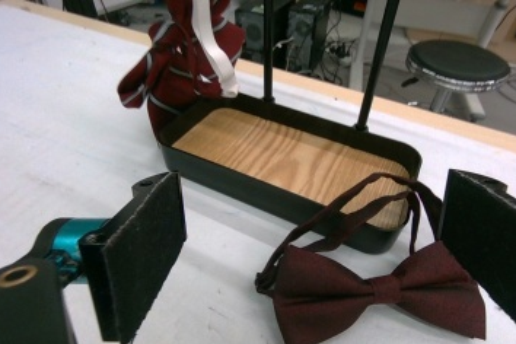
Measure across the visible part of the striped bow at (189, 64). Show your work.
Real size: about 7.0 cm
Endpoints: (152, 44), (238, 92)
Apparent size = sqrt((238 - 152)^2 + (92 - 44)^2) = 98 px
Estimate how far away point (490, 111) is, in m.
1.627
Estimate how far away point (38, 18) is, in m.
0.494
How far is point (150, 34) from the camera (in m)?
0.228
